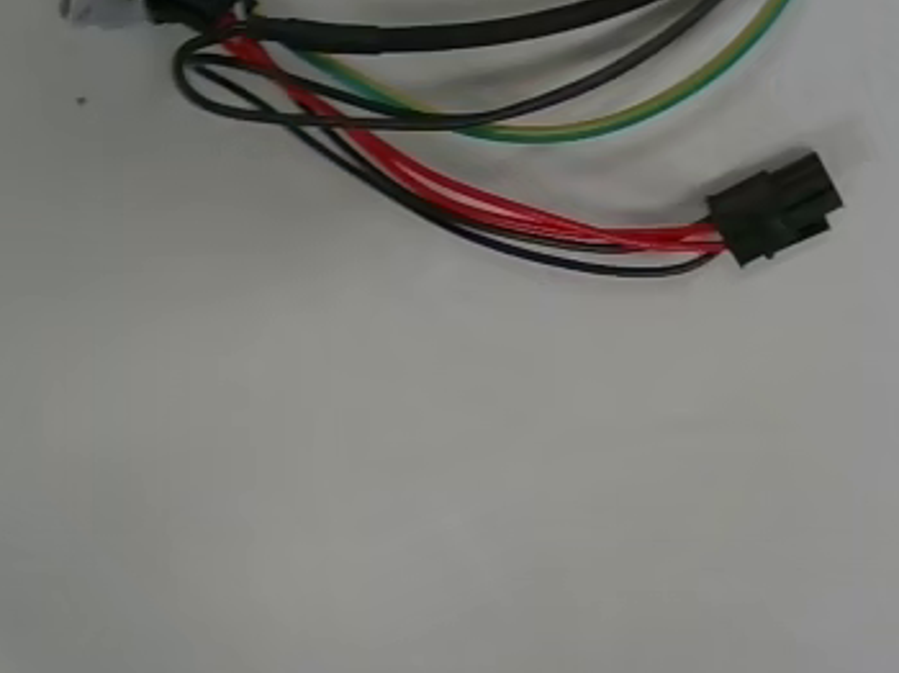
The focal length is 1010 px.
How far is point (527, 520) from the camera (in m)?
0.276
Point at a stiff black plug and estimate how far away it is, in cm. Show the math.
Pixel: (776, 204)
Edge pixels: (721, 235), (832, 180)
Apparent size = sqrt((832 - 721)^2 + (235 - 180)^2) = 124 px
True size ≈ 2.6 cm
Depth = focal length * true size / apparent size = 1010 * 2.6 / 124 = 21.2 cm
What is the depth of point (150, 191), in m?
0.246
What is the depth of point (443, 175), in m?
0.234
